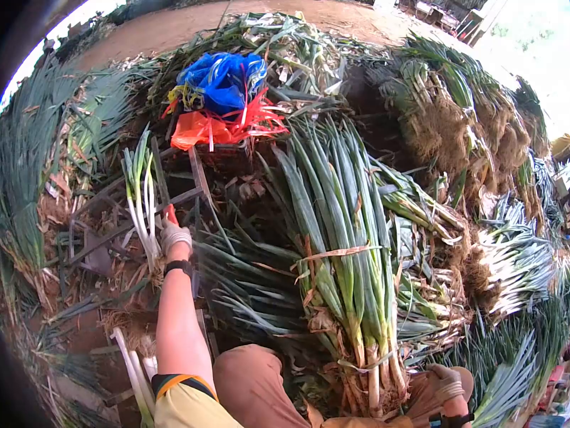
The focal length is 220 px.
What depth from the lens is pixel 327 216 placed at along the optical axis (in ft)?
1.95

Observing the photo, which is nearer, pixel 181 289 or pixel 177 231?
pixel 181 289

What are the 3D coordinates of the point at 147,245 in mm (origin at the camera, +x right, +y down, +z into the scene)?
(-379, 80, 514)

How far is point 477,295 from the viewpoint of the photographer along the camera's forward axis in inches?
30.09

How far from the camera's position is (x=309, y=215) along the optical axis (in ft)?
1.96

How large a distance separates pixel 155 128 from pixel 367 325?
1.50 metres

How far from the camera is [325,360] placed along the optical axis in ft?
1.80

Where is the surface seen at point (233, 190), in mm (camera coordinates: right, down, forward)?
(-227, -103, 954)

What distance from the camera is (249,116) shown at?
0.73 m

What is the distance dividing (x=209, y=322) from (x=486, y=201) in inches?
72.08

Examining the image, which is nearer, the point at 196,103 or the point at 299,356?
the point at 299,356

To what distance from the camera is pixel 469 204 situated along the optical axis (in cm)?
98.0

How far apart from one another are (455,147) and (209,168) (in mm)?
1242

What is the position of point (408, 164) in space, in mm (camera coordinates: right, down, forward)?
(659, -277, 1031)

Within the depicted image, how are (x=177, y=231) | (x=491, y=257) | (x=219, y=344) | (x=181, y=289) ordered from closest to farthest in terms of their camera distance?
(x=181, y=289)
(x=177, y=231)
(x=219, y=344)
(x=491, y=257)

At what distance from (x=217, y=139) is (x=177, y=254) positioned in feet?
1.58

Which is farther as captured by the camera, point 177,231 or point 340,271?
point 340,271

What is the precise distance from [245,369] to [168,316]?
0.17 meters

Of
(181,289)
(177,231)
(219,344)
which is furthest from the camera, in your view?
(219,344)

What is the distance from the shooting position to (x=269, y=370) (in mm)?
358

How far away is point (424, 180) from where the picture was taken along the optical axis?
95.5cm

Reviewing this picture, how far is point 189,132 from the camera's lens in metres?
0.72

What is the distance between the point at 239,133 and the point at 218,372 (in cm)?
71.0
